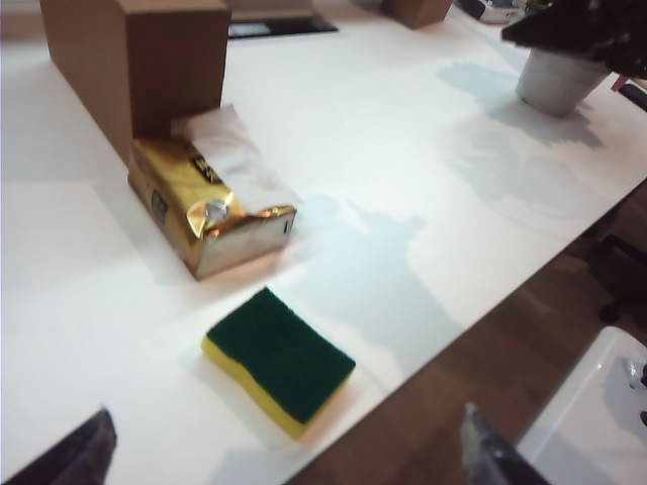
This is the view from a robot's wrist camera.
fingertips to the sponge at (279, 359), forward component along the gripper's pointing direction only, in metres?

approx. 0.199 metres

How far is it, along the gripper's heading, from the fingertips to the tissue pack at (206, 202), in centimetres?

approx. 29.4 centimetres

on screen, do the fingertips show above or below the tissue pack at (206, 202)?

below

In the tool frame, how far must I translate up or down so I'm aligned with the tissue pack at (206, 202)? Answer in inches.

down 3.1 inches

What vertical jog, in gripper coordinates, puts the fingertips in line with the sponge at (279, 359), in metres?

down 0.168 metres

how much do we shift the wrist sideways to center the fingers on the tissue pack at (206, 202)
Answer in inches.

left 4.0 inches

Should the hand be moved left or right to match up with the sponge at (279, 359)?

left

